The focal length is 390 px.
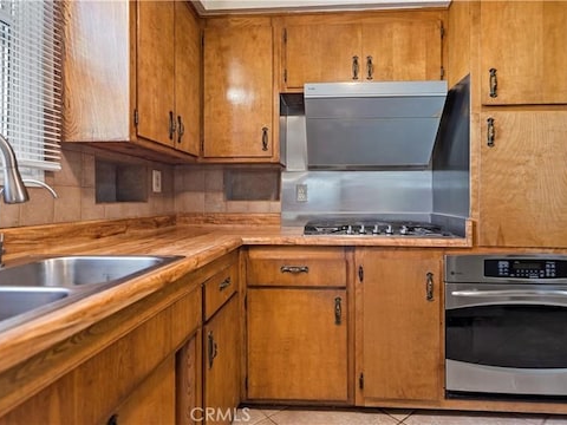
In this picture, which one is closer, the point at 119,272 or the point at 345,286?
the point at 119,272

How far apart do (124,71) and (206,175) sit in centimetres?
112

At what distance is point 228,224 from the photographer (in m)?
2.55

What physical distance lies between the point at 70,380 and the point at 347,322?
137 cm

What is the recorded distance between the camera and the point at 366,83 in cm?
202

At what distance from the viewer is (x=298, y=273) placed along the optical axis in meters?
1.87

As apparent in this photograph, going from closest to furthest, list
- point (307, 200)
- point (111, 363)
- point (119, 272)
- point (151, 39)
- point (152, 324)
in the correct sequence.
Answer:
point (111, 363) < point (152, 324) < point (119, 272) < point (151, 39) < point (307, 200)

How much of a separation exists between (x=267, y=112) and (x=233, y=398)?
1506mm

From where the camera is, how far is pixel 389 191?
2.48m

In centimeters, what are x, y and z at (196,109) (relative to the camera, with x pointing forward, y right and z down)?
(222, -48, -58)

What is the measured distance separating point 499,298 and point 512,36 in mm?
1190

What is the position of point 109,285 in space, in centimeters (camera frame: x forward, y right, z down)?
(82, -35, 15)

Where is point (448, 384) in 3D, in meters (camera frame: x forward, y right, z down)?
(1.77, 0.77, 0.81)

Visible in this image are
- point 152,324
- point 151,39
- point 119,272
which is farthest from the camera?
point 151,39

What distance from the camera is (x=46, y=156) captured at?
1.52 meters

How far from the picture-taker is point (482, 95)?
1.72 metres

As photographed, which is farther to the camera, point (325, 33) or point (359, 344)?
point (325, 33)

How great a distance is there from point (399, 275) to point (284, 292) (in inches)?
22.0

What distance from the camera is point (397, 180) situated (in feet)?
8.11

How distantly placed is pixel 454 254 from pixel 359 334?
59cm

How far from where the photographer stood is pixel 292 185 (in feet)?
8.35

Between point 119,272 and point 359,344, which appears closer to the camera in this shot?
point 119,272

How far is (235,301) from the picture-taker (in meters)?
1.80
